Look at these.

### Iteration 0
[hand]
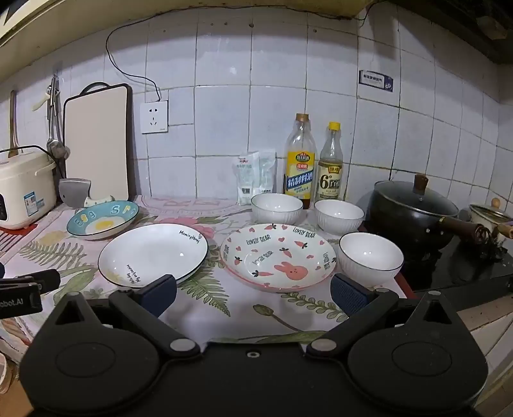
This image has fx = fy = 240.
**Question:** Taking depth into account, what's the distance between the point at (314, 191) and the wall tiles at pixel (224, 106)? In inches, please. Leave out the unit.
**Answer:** 13.9

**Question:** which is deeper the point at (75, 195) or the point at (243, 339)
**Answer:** point at (75, 195)

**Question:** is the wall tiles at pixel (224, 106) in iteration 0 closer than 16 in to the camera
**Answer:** no

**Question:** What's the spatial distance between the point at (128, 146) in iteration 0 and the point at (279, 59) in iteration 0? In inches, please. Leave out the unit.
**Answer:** 19.5


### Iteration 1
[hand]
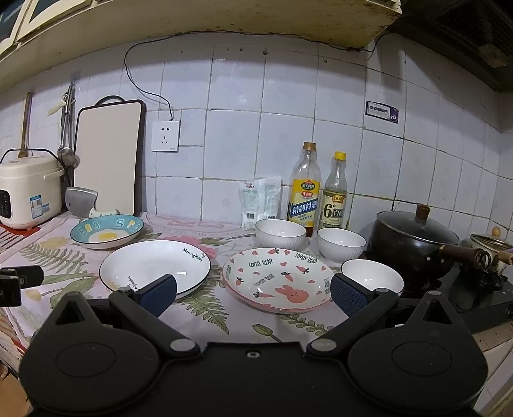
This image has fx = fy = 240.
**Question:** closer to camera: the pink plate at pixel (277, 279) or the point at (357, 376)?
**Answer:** point at (357, 376)

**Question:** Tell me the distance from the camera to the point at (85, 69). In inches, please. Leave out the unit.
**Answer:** 22.0

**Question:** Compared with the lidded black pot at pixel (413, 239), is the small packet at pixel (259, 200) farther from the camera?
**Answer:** yes


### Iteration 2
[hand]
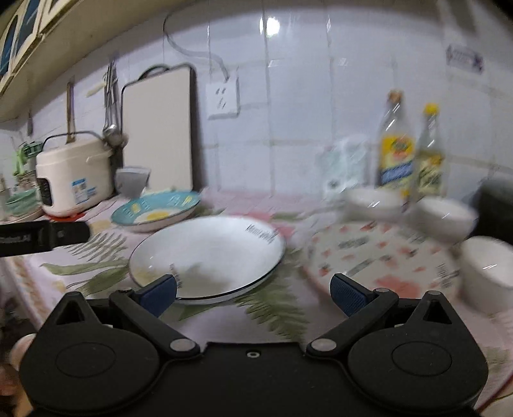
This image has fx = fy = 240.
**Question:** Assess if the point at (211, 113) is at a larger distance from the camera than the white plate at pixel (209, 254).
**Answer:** yes


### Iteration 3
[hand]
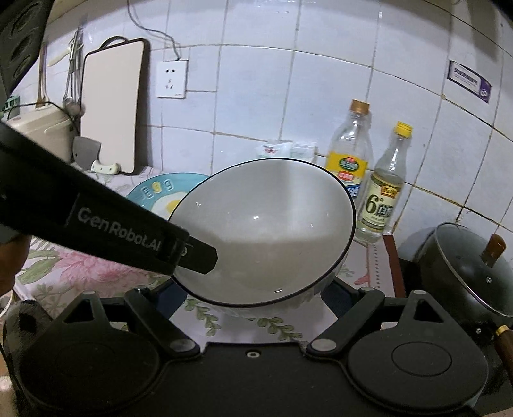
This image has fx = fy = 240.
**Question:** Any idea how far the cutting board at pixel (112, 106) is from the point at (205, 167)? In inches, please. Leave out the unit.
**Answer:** 12.6

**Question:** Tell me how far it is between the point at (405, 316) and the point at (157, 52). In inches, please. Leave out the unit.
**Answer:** 25.2

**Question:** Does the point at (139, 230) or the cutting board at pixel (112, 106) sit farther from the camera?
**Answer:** cutting board at pixel (112, 106)

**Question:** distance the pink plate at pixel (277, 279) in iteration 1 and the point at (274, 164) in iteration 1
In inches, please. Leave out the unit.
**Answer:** 14.2


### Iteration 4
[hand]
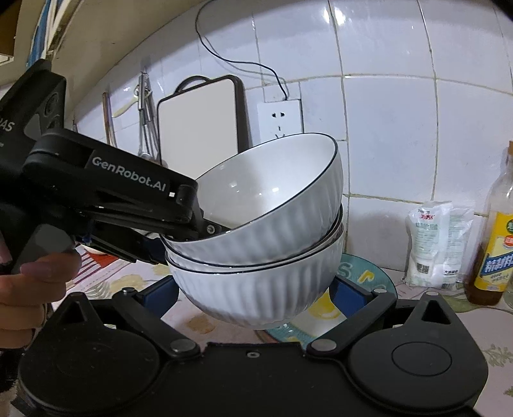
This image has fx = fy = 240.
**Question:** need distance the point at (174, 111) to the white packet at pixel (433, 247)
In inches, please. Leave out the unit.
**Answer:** 23.9

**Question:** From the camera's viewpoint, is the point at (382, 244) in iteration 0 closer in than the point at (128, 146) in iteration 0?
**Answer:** yes

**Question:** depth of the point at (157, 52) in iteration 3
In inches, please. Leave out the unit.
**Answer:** 17.1

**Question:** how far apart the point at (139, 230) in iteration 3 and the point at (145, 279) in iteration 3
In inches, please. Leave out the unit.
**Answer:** 11.5

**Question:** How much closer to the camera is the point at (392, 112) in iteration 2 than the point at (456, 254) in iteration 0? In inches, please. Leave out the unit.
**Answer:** 3.5

